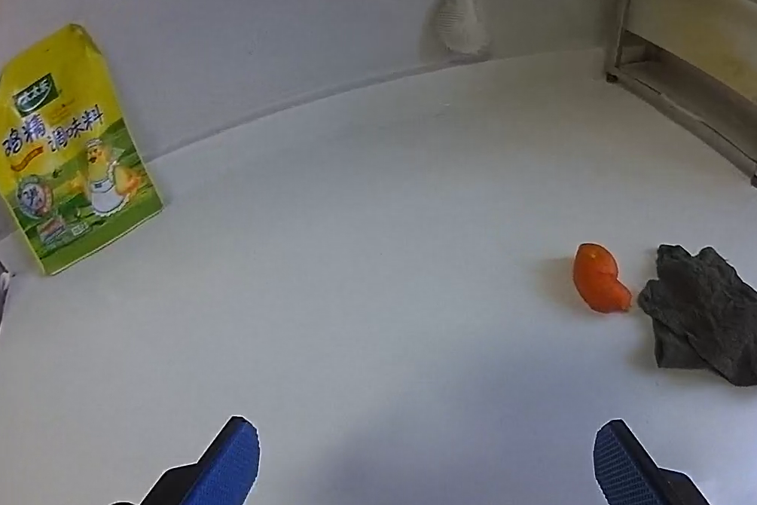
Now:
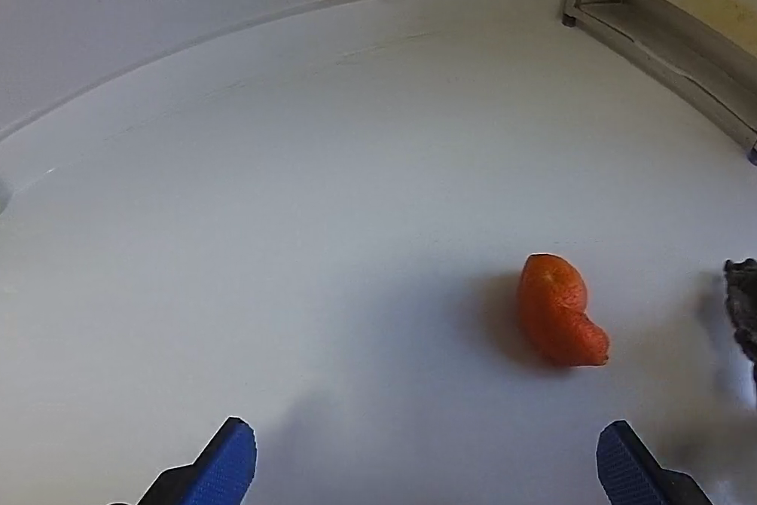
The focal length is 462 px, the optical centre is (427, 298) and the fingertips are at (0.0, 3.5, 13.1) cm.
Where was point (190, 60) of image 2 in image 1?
[325, 106]
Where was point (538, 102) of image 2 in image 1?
[585, 146]
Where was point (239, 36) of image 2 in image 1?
[363, 91]
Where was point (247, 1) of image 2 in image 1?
[369, 64]
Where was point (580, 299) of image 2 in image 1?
[612, 270]
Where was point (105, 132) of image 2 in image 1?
[255, 155]
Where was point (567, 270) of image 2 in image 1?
[605, 253]
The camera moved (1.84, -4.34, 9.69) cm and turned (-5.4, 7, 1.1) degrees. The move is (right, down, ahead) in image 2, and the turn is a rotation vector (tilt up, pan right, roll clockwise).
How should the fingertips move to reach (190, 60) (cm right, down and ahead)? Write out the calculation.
In image 1: (325, 106)
Lens distortion: too large to triangulate
Depth by eye ~ 23.3 cm
Right of the camera ~ -14.8 cm
Down from the camera ~ -14.8 cm
From the fingertips = (right, down, depth) - fingertips = (-14.8, -14.8, 23.3) - (0.0, 3.5, 13.1) = (-14.8, -18.3, 10.2) cm
Between the fingers? no
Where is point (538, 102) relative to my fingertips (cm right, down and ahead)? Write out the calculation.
In image 1: (585, 146)
Lens distortion: too large to triangulate
Depth by eye ~ 27.3 cm
Right of the camera ~ 7.1 cm
Down from the camera ~ -12.6 cm
From the fingertips = (right, down, depth) - fingertips = (7.1, -12.6, 27.3) - (0.0, 3.5, 13.1) = (7.1, -16.1, 14.2) cm
Between the fingers? no
